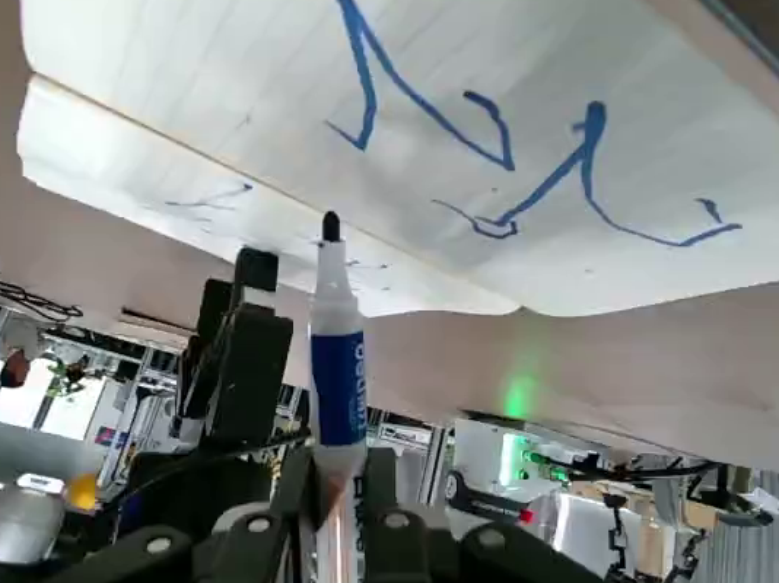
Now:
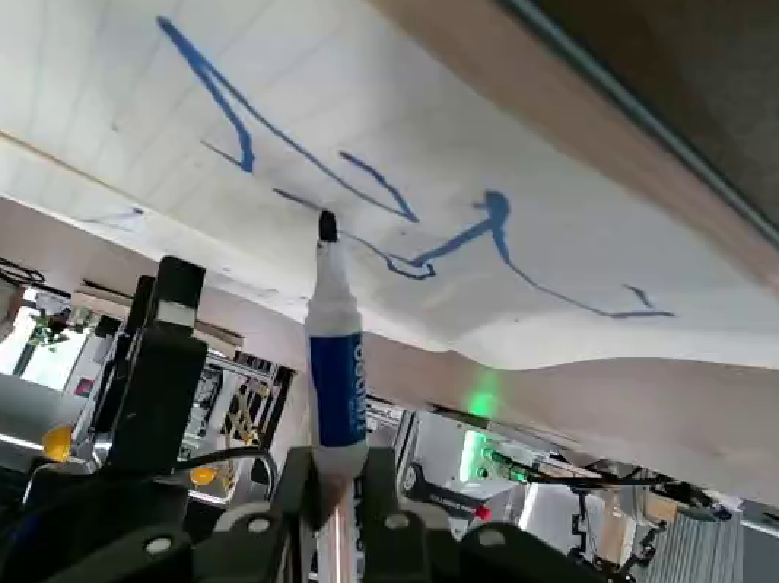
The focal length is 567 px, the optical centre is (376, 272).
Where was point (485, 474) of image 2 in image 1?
[525, 476]
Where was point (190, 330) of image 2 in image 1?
[270, 315]
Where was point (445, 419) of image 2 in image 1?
[481, 424]
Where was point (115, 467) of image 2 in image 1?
[218, 437]
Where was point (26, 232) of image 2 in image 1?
[84, 257]
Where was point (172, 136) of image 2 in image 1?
[308, 101]
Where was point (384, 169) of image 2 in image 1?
[502, 102]
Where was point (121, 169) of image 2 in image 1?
[243, 147]
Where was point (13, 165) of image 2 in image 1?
[135, 159]
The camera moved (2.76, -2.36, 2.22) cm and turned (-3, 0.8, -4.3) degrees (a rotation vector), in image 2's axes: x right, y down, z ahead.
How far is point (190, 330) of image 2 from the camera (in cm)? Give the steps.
Same point in image 1: (270, 315)
Lens distortion: small
With the camera's turn undone = (270, 315) rotated by (3, -0.8, 4.3) degrees = (260, 277)
Shift in x = 260 - 190 = 70 px
Pixels from centre = 260 - 376 = -116 px
Depth = (focal length * move right - pixels from centre * move ahead) / shift = (567 * 2.76 - (-116) * 2.22) / 70 = (1564.92 - (-257.52)) / 70 = 1822.44 / 70 = 26.0 cm
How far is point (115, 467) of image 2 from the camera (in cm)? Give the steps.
Same point in image 1: (218, 437)
Lens distortion: small
With the camera's turn undone = (218, 437) rotated by (3, -0.8, 4.3) degrees = (201, 393)
Shift in x = 201 - 115 = 86 px
Pixels from centre = 201 - 376 = -175 px
Depth = (focal length * move right - pixels from centre * move ahead) / shift = (567 * 2.76 - (-175) * 2.22) / 86 = (1564.92 - (-388.5)) / 86 = 1953.42 / 86 = 22.7 cm
